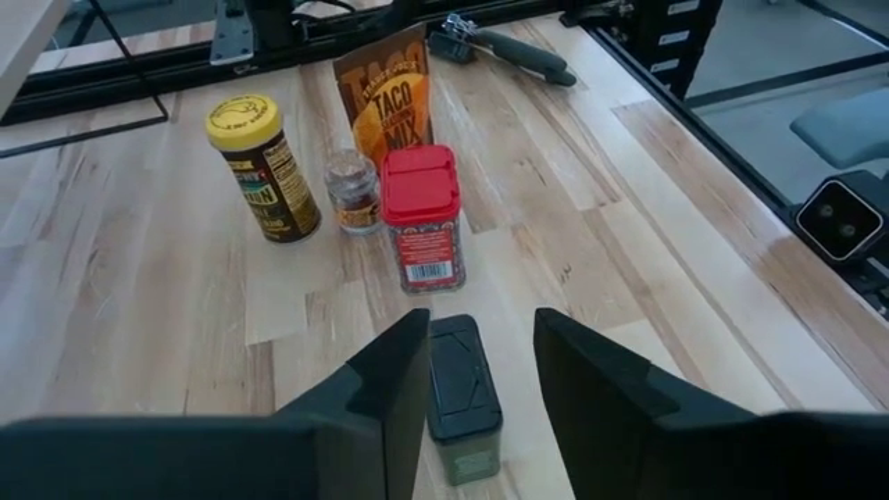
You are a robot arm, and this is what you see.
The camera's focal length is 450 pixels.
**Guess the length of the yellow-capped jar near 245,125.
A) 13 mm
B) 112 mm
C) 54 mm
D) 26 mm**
B

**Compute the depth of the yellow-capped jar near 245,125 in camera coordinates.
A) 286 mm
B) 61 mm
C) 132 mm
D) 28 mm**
A

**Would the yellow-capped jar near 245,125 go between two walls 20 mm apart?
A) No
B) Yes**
A

